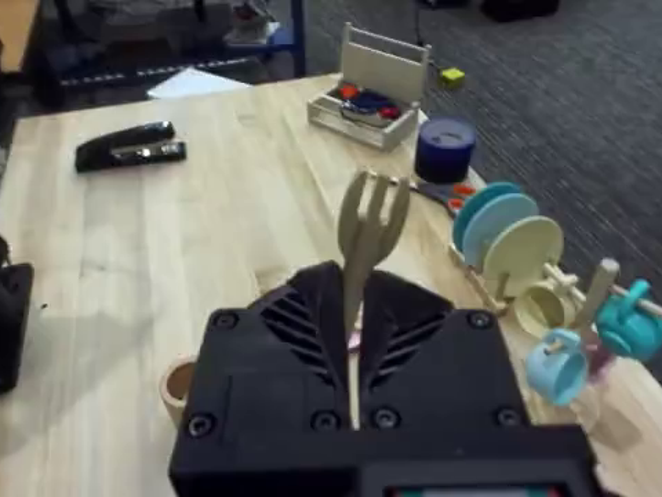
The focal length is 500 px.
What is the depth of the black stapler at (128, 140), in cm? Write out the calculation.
Real span ≈ 5.8 cm
Edge pixels: (127, 128), (131, 164)
Apparent span = √((131 − 127)² + (164 − 128)²) = 36 px
Depth = focal length × real span ÷ apparent span = 500 × 5.8 ÷ 36 = 80.6 cm
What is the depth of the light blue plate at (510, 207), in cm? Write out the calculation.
Real span ≈ 10.5 cm
Edge pixels: (464, 256), (524, 196)
Apparent span = √((524 − 464)² + (256 − 196)²) = 85 px
Depth = focal length × real span ÷ apparent span = 500 × 10.5 ÷ 85 = 61.8 cm
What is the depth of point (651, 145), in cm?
245.3
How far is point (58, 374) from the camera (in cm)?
57.4
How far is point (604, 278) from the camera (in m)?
0.42
